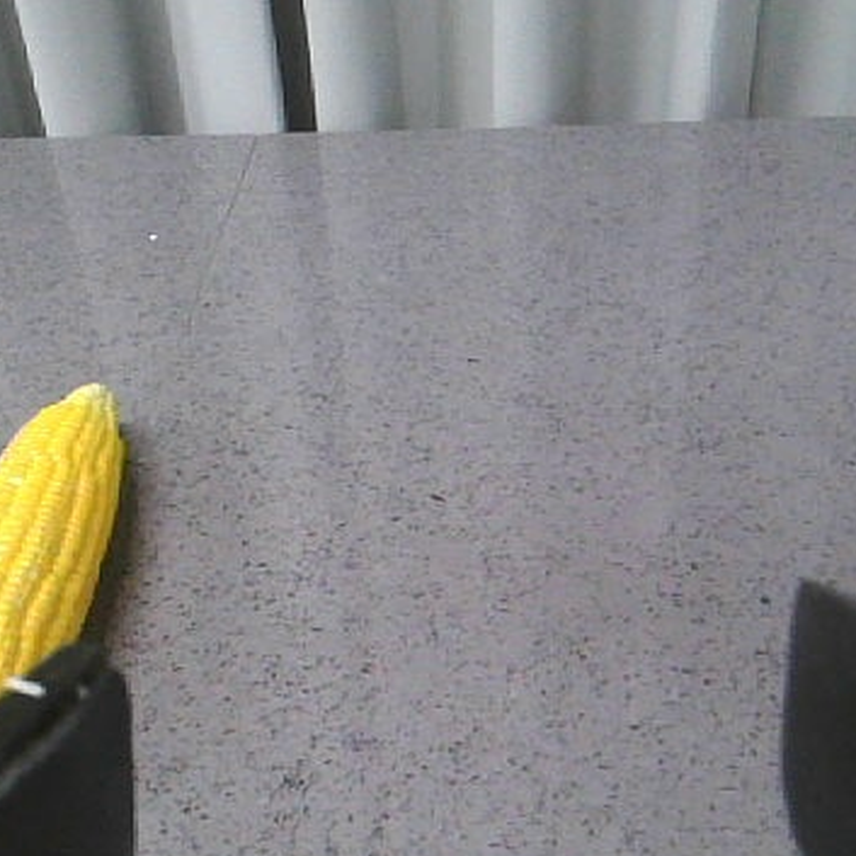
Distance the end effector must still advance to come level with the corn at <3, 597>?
roughly 8.4 inches
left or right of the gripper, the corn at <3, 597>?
left
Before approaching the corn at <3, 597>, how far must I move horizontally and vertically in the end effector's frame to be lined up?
5.3 inches left / 4.3 inches down
